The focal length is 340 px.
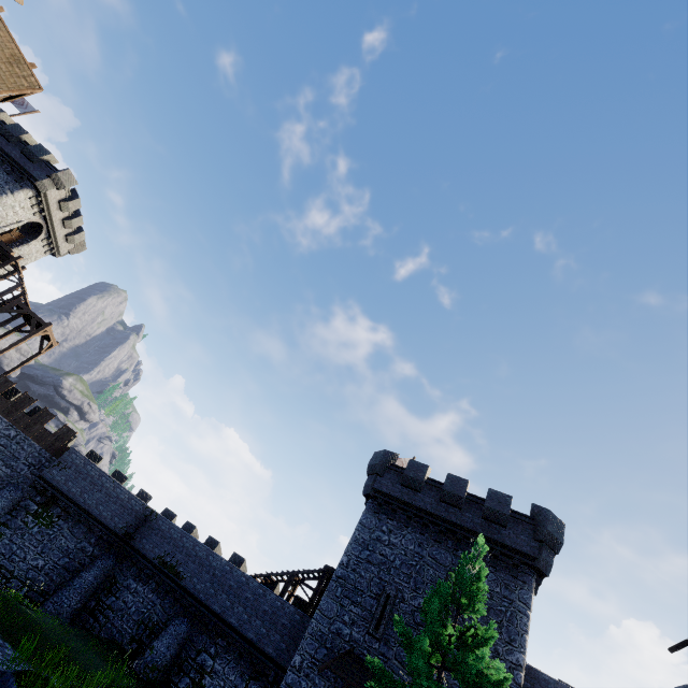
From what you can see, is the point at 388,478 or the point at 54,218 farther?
the point at 54,218

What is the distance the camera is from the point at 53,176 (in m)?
31.1

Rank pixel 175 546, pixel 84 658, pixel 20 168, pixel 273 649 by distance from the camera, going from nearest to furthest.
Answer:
pixel 84 658 < pixel 273 649 < pixel 175 546 < pixel 20 168

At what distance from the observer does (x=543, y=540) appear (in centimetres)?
1861

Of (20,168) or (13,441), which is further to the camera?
(20,168)

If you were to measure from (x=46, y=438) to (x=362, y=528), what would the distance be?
83.4 ft

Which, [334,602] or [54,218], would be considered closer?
[334,602]

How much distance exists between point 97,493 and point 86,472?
189 cm

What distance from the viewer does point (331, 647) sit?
17.3 meters

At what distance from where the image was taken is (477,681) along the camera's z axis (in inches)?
383

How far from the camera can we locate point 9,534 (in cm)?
2395

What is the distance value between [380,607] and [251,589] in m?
9.44

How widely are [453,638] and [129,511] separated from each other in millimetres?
26641

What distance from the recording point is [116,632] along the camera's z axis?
881 inches

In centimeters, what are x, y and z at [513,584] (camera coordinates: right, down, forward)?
(887, 1259, 1803)

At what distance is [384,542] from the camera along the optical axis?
67.6 feet

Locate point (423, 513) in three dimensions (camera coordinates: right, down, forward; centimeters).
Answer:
(486, 1041, 2114)

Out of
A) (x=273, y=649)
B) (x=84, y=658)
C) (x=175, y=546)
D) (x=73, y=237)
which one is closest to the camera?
(x=84, y=658)

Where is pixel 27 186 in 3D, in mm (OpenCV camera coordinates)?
(-27983, -13920, 30406)

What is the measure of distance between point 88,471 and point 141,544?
7.08 meters

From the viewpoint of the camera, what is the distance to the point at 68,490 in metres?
26.0

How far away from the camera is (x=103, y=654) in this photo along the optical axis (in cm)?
1892

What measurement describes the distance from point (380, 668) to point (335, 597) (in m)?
9.14
